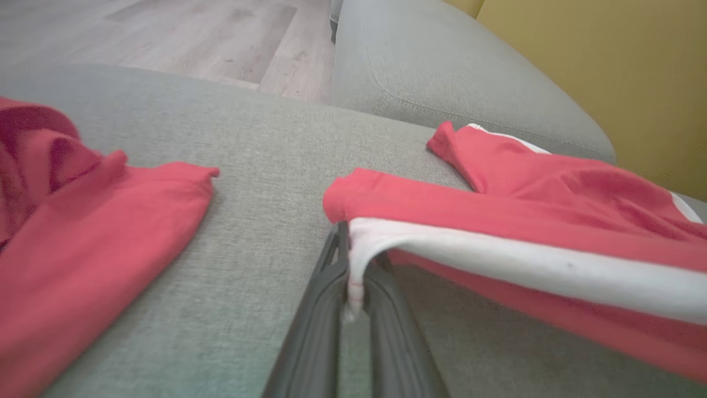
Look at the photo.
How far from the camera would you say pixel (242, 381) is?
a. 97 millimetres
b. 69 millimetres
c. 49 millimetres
a
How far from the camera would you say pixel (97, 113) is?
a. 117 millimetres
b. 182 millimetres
b
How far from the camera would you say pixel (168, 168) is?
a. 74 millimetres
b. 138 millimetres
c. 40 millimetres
b
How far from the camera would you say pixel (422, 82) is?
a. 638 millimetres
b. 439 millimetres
b
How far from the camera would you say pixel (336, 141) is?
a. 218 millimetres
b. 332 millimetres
a
